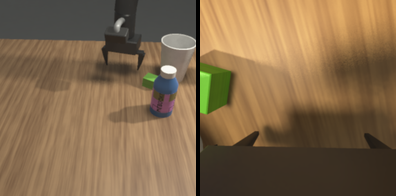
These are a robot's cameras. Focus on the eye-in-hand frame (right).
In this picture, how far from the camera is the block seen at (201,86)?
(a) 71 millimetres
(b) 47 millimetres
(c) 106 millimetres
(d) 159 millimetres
c
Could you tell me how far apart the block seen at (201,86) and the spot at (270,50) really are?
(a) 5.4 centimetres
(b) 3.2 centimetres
a
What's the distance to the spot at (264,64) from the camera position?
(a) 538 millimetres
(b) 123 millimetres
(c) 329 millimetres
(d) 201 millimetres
b
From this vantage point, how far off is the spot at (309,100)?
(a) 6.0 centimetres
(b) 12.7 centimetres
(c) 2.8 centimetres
b
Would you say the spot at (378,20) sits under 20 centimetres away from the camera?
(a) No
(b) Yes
b
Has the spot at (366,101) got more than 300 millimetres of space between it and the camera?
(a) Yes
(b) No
b
